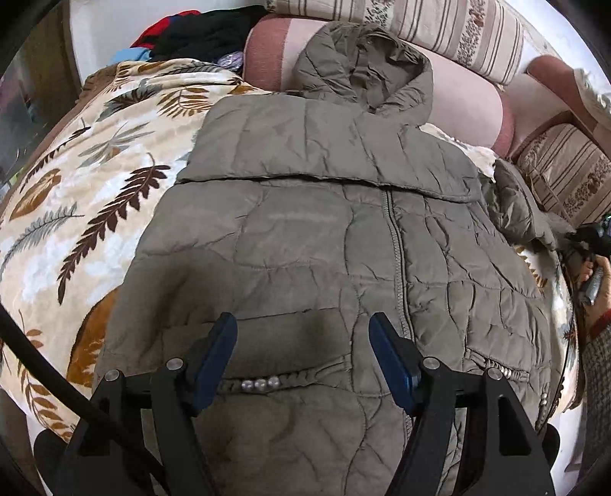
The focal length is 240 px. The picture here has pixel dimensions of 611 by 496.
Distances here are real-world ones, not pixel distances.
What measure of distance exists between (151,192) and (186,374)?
252 millimetres

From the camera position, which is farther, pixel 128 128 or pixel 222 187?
pixel 128 128

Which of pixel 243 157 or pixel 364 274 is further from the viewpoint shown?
pixel 243 157

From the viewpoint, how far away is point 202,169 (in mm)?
218

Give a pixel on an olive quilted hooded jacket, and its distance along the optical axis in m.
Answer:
(305, 228), 0.212 m

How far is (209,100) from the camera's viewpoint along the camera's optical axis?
364 mm

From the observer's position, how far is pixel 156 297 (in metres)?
0.16

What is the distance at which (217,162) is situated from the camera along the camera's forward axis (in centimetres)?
22.3

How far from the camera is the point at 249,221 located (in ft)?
0.67

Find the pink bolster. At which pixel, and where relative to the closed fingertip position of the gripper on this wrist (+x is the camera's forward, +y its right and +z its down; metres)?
[465, 107], offset (0.283, 0.425, -0.424)

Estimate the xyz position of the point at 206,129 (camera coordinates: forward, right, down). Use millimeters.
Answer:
(233, -117, -149)

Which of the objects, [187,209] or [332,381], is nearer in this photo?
[332,381]

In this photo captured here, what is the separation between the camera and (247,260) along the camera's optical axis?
18.7cm

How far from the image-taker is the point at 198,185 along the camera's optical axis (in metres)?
0.21

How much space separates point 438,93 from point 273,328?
627mm

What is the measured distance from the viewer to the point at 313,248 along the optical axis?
203 millimetres

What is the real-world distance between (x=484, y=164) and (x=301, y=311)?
23.05 inches

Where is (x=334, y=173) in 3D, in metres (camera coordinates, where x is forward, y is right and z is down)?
(0.242, 0.033, -0.088)

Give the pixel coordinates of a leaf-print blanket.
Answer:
[95,171]

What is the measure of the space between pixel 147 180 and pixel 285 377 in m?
0.28
